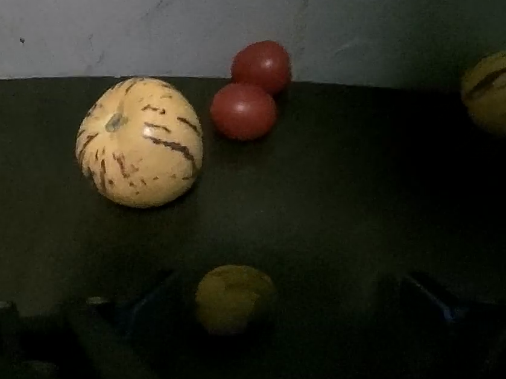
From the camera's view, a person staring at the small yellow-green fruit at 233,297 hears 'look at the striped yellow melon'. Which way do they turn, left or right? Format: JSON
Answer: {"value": "left"}
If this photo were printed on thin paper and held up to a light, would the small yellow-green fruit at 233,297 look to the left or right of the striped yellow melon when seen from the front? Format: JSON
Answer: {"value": "right"}
